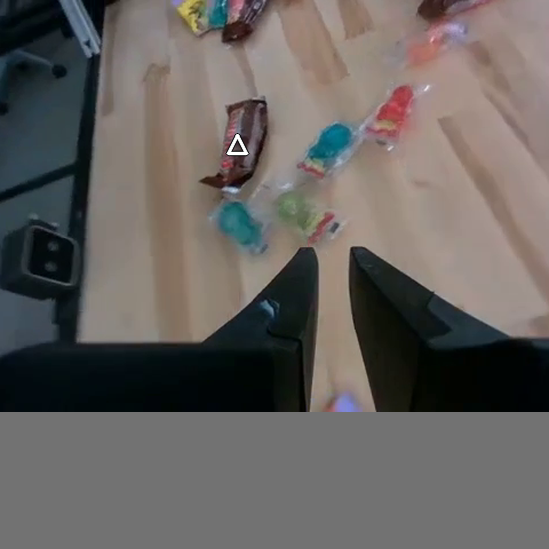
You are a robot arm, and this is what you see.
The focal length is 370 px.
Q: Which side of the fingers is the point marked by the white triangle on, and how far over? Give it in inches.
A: Left by 2.7 inches.
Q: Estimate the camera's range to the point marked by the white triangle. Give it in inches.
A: ~12.1 inches.
